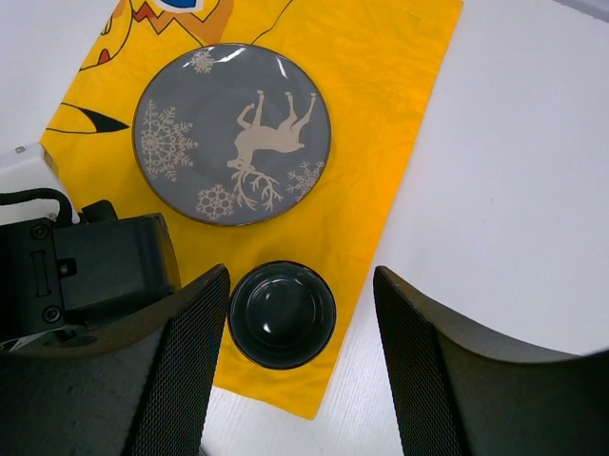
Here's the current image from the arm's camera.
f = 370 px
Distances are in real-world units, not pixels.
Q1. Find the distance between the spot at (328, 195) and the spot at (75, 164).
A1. 27.6 centimeters

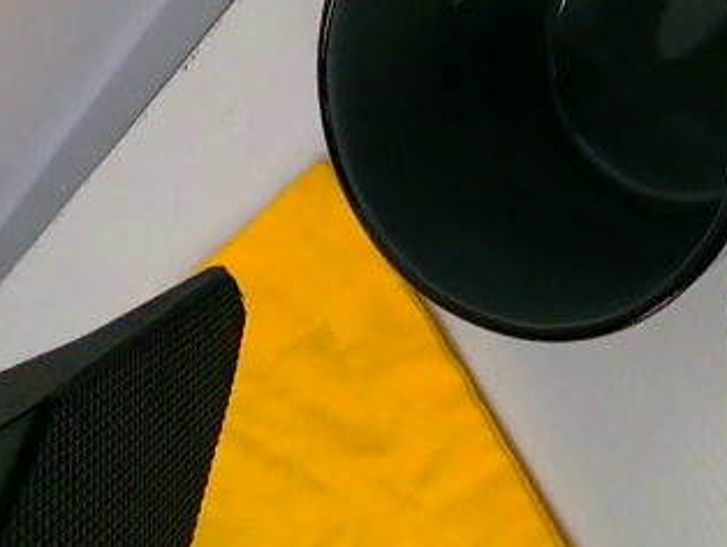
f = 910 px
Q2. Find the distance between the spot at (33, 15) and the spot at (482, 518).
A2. 22.2 centimeters

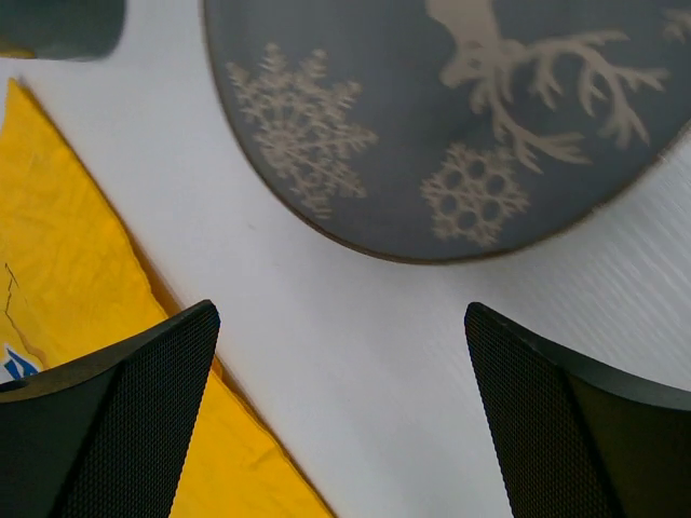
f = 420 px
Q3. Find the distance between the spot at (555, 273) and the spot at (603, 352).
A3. 3.8 centimeters

